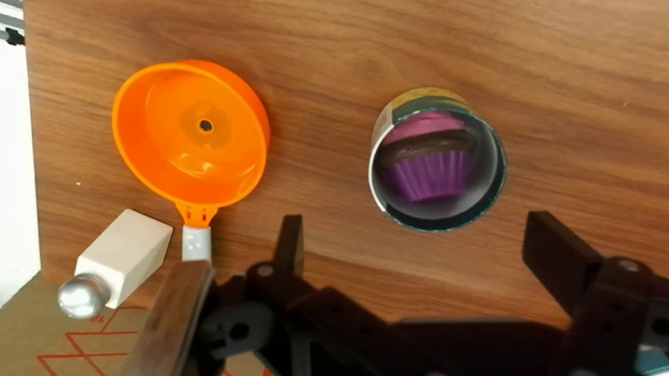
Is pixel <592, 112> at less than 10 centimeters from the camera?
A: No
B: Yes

A

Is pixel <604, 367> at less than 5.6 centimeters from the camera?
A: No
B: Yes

A

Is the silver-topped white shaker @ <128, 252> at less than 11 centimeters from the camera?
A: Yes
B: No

B

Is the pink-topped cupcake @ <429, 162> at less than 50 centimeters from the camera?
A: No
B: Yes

B

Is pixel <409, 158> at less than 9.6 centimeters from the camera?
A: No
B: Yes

A

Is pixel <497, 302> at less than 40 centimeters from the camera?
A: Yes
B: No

A

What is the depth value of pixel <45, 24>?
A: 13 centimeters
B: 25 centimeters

B

